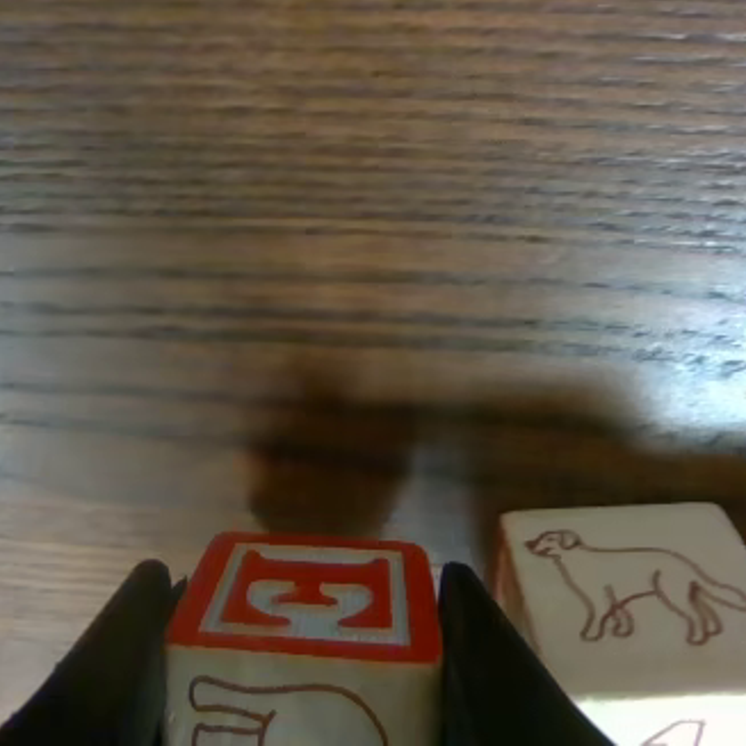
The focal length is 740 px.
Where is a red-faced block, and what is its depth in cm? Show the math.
Location: (302, 630)
Edge pixels: (167, 639), (439, 639)
Apparent size = 439 - 167 = 272 px
Physical size: about 2.8 cm
Depth = focal length * physical size / apparent size = 740 * 2.8 / 272 = 7.6 cm
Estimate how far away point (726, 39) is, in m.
0.074
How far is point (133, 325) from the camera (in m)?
0.094
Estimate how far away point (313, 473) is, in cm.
10.4
